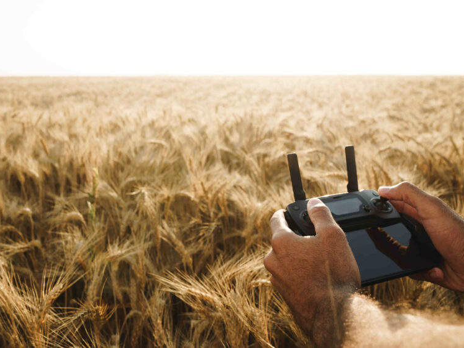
Is the breadth of the black remote controller located at (340, 204) smaller than 0.3 meters?
Yes
Can you tell how far the controller antenna located at (295, 177) is from the camera? I need it in m.
0.433 meters
